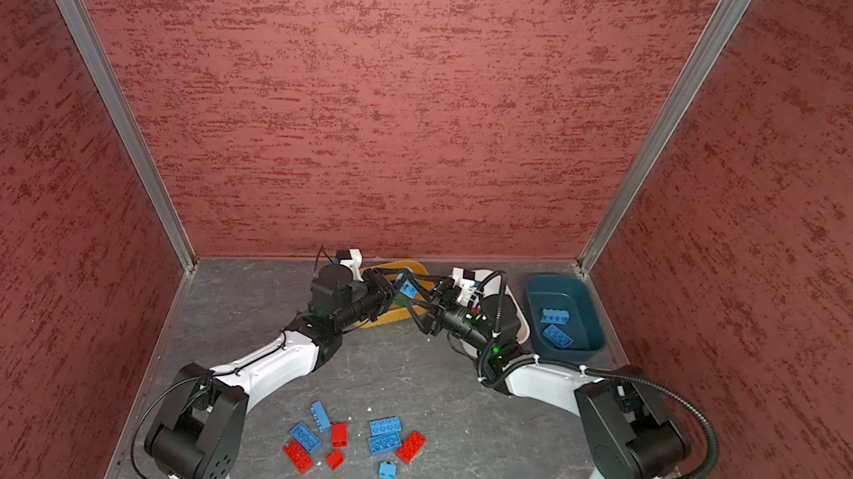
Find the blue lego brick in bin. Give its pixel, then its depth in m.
(552, 315), 1.085 m
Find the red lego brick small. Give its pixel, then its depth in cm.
(336, 458), 86.1 cm
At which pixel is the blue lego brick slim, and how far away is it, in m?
(321, 414), 0.909 m
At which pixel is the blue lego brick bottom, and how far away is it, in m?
(302, 433), 0.894 m
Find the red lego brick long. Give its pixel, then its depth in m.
(302, 459), 0.855 m
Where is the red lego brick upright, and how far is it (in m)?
(340, 430), 0.907 m
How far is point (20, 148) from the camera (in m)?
0.673
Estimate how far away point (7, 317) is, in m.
0.649
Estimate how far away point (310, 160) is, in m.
1.013
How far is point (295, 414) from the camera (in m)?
0.940
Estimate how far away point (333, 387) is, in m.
0.980
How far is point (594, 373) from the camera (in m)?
0.554
